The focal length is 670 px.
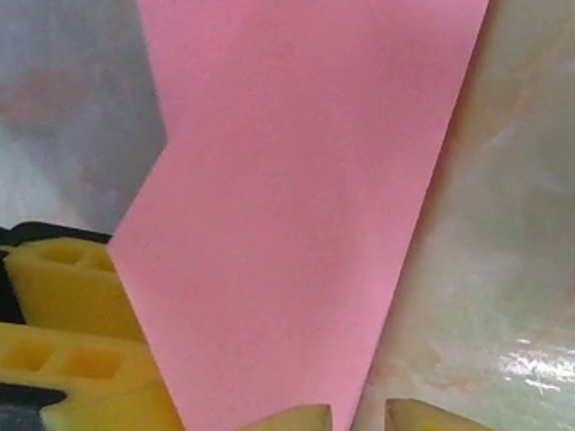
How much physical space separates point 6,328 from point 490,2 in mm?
111

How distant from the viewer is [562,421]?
110 millimetres

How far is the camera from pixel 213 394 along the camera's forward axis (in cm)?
13.7

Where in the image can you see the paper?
(326,103)

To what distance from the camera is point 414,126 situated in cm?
11.0

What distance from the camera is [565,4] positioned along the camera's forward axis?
89mm

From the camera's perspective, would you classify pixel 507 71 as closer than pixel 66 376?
Yes

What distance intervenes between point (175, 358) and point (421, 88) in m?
0.072

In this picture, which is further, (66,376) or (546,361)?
(66,376)

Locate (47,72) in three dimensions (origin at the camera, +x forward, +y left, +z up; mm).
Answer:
(230, 80, 48)

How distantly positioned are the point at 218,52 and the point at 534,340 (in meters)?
0.091

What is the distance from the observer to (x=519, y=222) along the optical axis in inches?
4.14

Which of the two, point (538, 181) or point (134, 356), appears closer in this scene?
point (538, 181)

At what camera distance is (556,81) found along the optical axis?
0.093 meters

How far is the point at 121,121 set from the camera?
19.8cm

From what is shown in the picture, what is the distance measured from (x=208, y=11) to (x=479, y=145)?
0.246ft

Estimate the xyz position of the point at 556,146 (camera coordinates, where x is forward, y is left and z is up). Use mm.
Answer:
(96, -40, 10)

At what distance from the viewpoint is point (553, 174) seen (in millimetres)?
98
